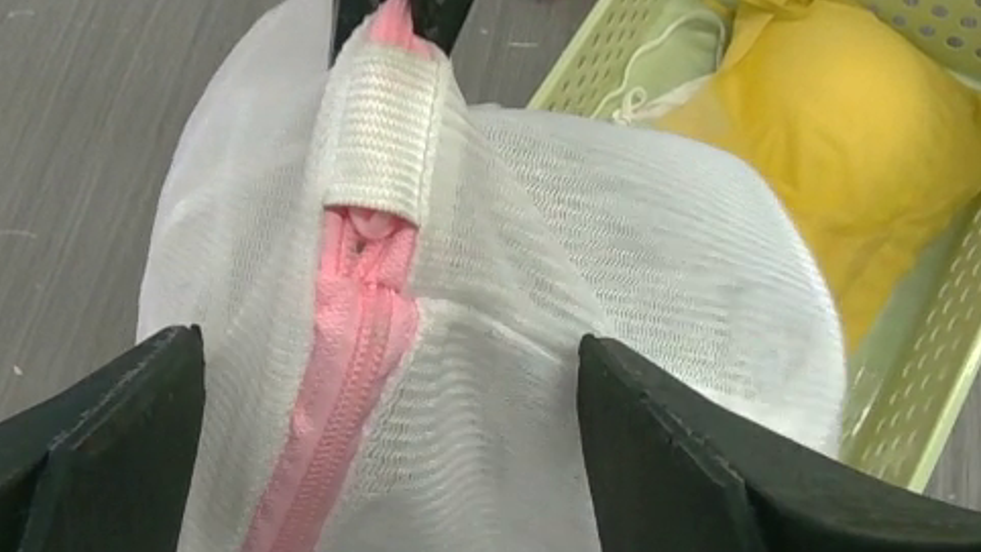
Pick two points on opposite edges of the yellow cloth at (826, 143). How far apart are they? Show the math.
Real size ≈ 13.2 cm
Opposite edges: (724, 61), (938, 233)
Size in pixels = √((938 − 724)² + (233 − 61)²) = 275 px
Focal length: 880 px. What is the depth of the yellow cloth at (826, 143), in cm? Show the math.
Distance = focal length × real size ÷ size in pixels = 880 × 13.2 ÷ 275 = 42.2 cm
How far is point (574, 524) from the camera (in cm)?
16.2
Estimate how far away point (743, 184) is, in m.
0.185
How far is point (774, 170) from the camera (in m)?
0.421
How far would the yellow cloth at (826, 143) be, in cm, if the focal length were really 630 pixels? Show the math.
Distance = focal length × real size ÷ size in pixels = 630 × 13.2 ÷ 275 = 30.2 cm
